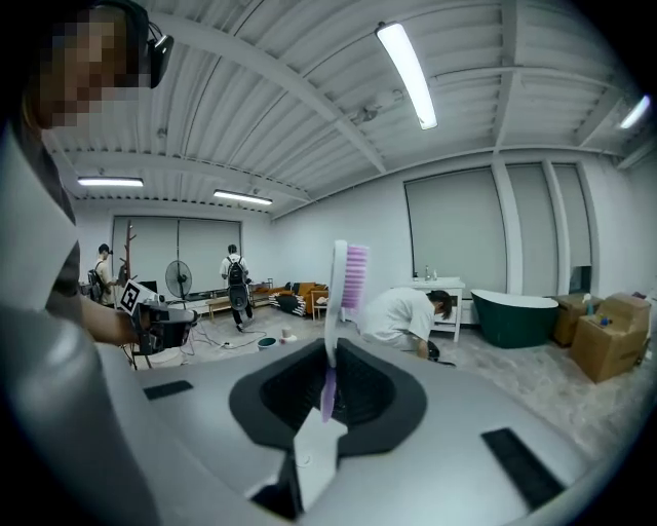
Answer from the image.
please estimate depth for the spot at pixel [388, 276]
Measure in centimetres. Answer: 273.7
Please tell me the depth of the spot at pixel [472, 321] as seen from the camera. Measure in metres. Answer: 1.792
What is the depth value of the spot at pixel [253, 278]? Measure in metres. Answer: 4.410
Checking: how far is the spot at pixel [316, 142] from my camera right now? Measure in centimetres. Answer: 187.3
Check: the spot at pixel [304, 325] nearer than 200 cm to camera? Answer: no
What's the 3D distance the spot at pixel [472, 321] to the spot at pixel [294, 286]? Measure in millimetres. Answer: 4042
